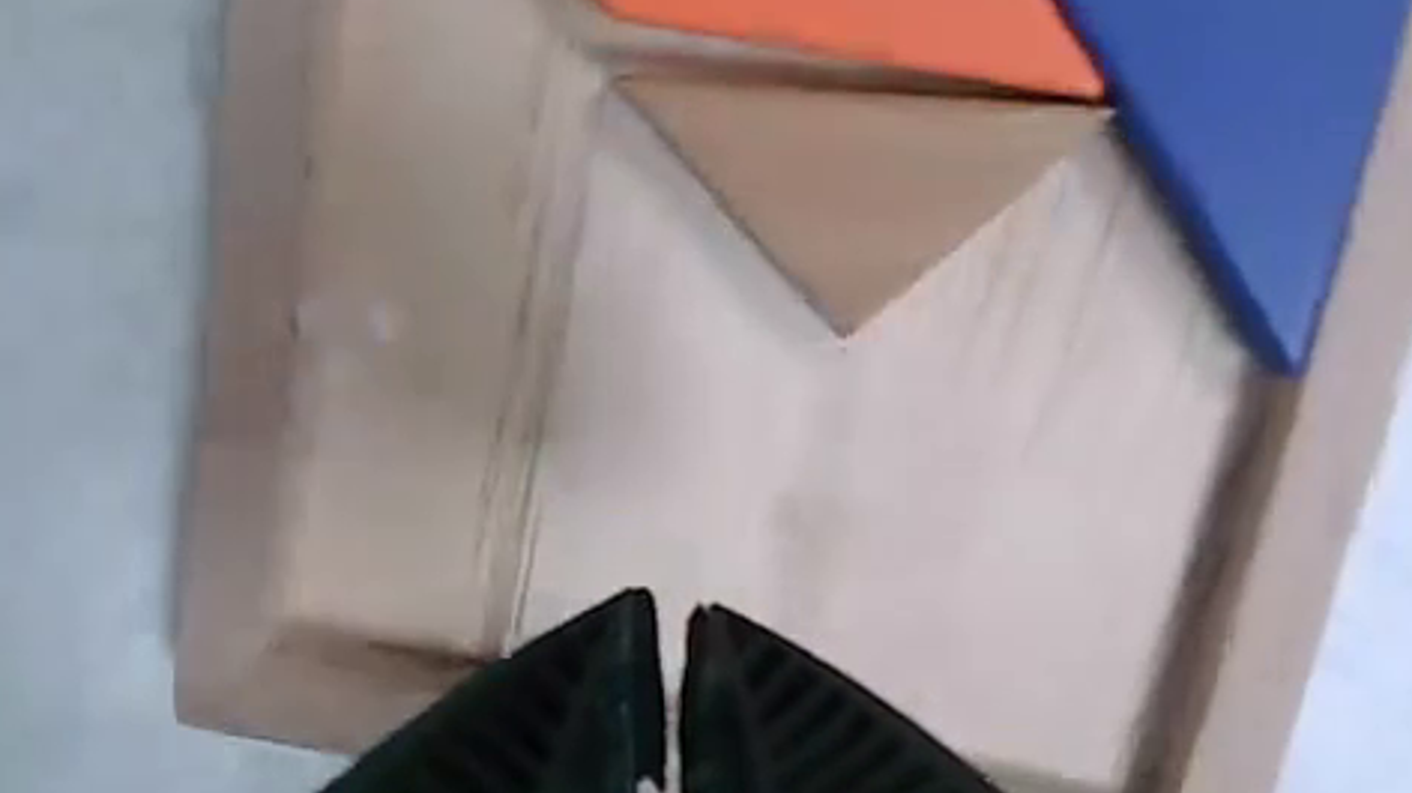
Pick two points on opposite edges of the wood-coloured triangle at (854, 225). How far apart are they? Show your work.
Physical size ≈ 2.6 cm
Edge pixels: (847, 334), (863, 95)
Size in the image = √((863 - 847)² + (334 - 95)²) = 240 px
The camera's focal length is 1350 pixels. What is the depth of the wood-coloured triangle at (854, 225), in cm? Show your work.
Distance from the camera = focal length · physical size / size in the image = 1350 · 2.6 / 240 = 14.6 cm
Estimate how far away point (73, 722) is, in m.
0.17
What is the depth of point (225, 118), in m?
0.15
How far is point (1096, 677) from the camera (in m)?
0.16
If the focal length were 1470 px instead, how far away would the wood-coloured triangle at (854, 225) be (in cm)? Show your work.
Distance from the camera = focal length · physical size / size in the image = 1470 · 2.6 / 240 = 15.9 cm
